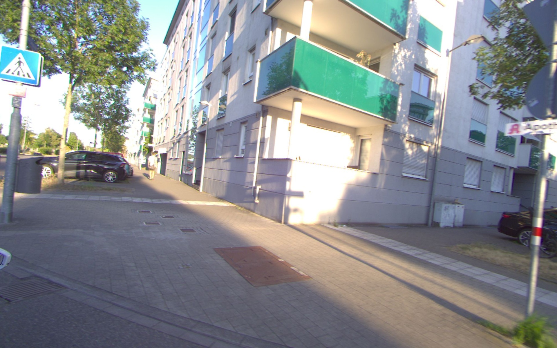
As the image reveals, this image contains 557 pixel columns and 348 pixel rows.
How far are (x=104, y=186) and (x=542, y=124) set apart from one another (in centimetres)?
1462

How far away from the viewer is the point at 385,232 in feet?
29.3

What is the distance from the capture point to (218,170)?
13505 millimetres

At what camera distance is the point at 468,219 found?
14.0 meters

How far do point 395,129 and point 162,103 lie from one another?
3242 centimetres

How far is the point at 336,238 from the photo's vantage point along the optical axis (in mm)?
7060

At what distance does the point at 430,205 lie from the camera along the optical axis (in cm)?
1206

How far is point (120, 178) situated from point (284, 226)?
11.3 m

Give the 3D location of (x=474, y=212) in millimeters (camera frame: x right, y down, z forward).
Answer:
(9736, 1456, 14304)

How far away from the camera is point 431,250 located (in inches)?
276

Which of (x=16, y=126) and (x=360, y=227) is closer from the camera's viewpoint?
(x=360, y=227)

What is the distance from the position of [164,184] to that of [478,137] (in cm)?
1751

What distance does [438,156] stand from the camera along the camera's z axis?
11.9 metres

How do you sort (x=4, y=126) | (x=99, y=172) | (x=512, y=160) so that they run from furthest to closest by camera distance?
(x=4, y=126) > (x=512, y=160) > (x=99, y=172)

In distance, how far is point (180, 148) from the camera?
74.0ft

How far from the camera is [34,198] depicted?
8.24 meters

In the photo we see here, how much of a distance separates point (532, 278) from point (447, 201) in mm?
7622

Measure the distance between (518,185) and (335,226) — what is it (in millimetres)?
17965

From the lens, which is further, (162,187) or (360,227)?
(162,187)

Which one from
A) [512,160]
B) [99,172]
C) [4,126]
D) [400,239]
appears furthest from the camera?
[4,126]

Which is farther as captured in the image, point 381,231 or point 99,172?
point 99,172

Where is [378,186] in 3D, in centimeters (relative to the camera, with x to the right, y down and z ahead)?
(350, 14, 1017)

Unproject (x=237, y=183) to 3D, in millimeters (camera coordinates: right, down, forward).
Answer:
(-1642, 60, 11218)
